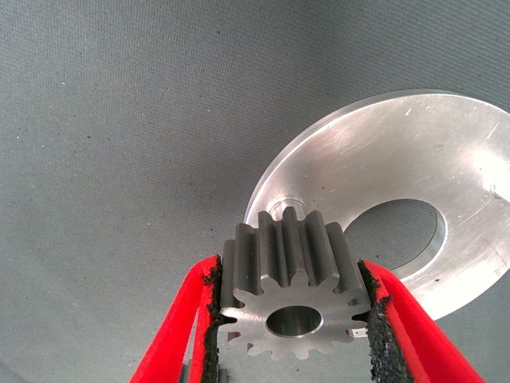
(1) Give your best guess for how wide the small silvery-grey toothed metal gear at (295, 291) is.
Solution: 3.6 centimeters
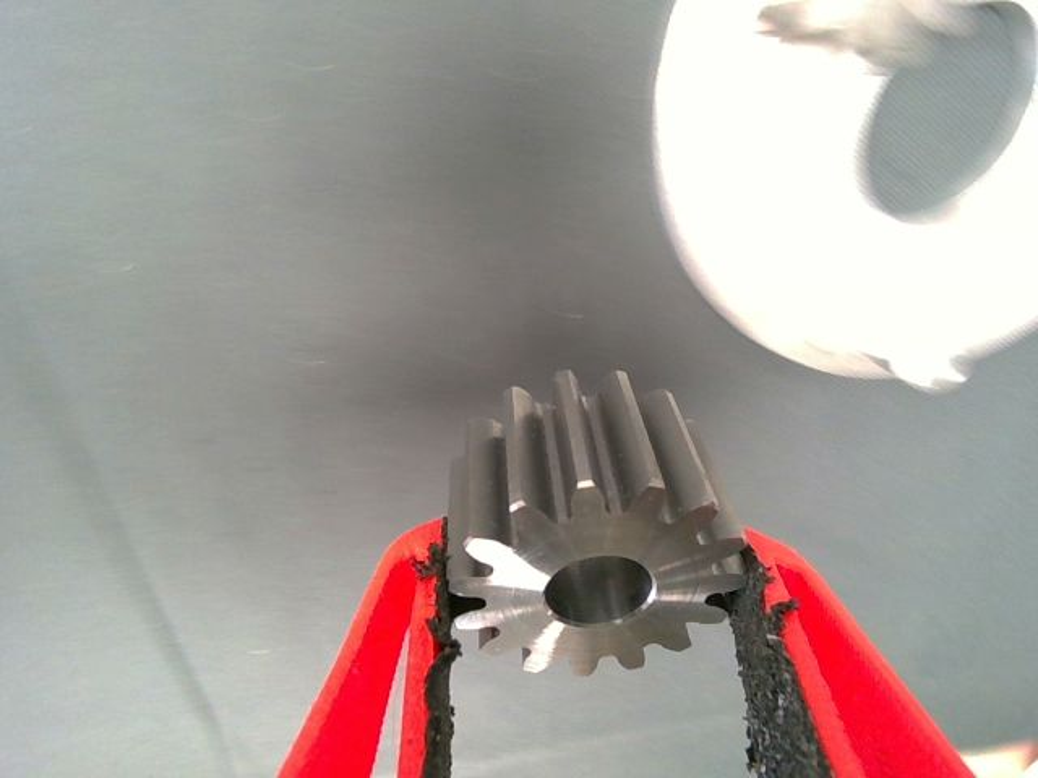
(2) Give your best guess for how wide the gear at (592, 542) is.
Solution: 3.8 centimeters
